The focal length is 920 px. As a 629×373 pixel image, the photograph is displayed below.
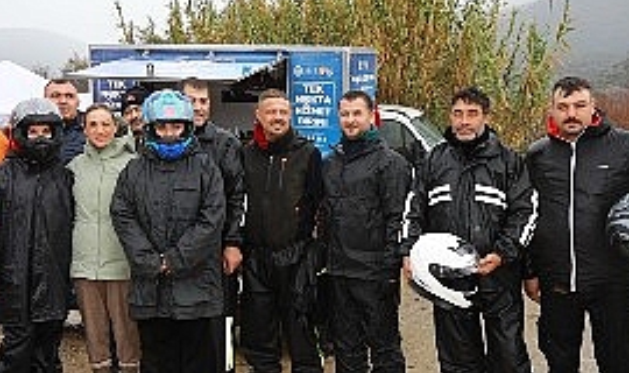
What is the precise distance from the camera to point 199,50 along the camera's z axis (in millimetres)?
9464

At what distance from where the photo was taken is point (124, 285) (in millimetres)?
5285

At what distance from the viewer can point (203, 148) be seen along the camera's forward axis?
5341 millimetres

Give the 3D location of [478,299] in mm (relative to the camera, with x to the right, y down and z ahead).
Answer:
(826, 568, 4613)

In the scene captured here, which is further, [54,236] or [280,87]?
[280,87]

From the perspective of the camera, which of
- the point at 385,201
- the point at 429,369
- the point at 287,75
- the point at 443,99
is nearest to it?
the point at 385,201

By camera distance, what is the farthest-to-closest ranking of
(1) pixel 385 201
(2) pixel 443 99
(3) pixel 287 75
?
(2) pixel 443 99, (3) pixel 287 75, (1) pixel 385 201

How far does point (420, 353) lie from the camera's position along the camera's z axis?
7.22m

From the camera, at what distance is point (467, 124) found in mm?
4608

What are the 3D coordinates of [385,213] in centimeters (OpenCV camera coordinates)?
(39, 14, 497)

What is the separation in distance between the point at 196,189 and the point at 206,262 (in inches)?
15.7

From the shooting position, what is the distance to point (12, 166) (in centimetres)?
516

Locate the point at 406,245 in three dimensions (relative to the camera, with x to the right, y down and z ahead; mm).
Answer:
(474, 305, 4717)

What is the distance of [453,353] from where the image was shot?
4753mm

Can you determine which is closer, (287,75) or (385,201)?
(385,201)

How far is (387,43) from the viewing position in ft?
41.1

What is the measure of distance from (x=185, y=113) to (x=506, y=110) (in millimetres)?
8770

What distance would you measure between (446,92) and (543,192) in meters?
8.30

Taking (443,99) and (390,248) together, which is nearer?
(390,248)

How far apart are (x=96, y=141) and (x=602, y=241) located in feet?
9.32

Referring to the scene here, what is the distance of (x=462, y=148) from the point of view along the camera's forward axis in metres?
4.69

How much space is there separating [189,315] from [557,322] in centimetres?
193

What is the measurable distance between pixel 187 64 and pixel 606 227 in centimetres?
547
